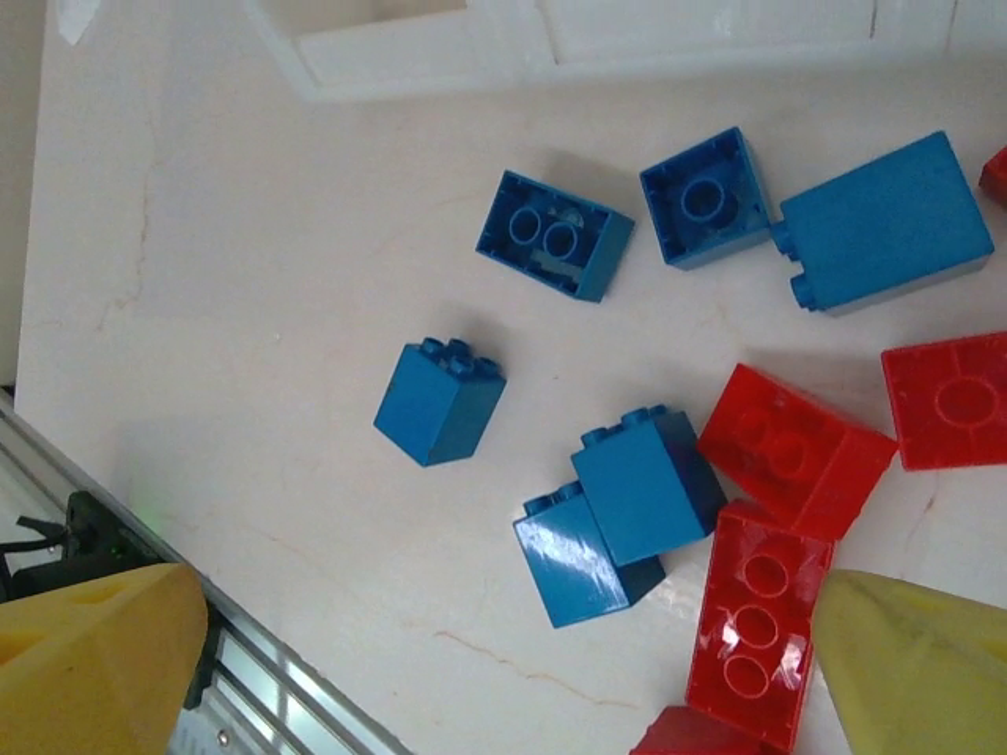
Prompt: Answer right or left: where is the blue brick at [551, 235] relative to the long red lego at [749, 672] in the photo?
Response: left

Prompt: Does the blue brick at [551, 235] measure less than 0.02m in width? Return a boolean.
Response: false

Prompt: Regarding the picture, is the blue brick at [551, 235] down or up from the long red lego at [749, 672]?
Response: up

